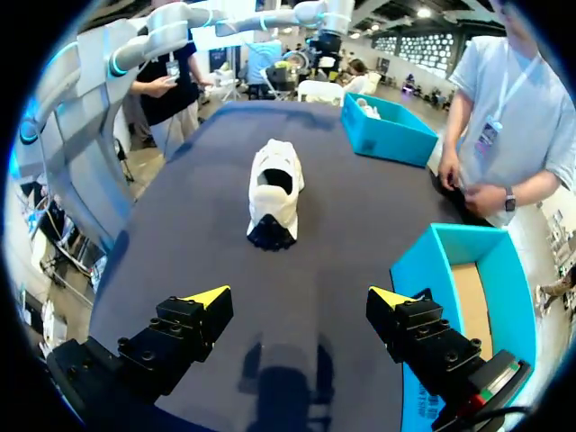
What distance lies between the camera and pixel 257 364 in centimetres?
21.4

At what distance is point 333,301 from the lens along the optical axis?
0.951ft

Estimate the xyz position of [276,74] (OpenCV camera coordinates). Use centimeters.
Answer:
(-34.2, -210.8, 210.3)

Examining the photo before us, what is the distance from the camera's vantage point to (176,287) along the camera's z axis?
0.27 meters

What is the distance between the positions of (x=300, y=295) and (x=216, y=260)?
0.16 m

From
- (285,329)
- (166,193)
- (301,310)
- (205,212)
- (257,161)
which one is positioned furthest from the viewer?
(166,193)

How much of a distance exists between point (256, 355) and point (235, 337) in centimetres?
4.4

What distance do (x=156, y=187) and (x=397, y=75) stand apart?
27.115 feet

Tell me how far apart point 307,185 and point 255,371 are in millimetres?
408

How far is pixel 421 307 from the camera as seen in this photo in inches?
2.93

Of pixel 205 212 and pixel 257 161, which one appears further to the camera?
pixel 205 212

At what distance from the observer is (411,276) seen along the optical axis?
25.6 cm

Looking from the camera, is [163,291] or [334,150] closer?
[163,291]

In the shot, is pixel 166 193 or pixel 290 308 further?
pixel 166 193

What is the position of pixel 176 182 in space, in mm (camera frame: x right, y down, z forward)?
(-351, -111, 447)

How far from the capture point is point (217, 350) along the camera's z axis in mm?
219

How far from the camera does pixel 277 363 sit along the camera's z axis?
22.0 cm

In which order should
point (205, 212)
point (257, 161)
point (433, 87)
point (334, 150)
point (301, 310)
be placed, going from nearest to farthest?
1. point (301, 310)
2. point (257, 161)
3. point (205, 212)
4. point (334, 150)
5. point (433, 87)

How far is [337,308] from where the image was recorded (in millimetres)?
282

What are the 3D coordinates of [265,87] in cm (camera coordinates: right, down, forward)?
(-59.9, -230.6, 264.5)

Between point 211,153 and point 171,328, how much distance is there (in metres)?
0.60

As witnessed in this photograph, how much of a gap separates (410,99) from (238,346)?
783.5cm

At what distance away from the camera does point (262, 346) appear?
0.23 metres
